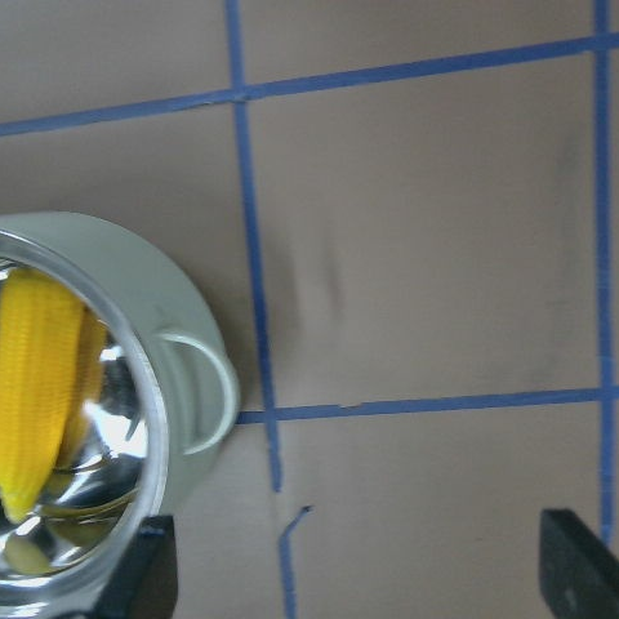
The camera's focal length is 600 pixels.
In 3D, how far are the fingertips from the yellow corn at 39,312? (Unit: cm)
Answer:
Around 28.2 centimeters.
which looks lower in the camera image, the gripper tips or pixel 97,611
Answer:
Pixel 97,611.
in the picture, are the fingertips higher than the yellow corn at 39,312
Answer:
No.
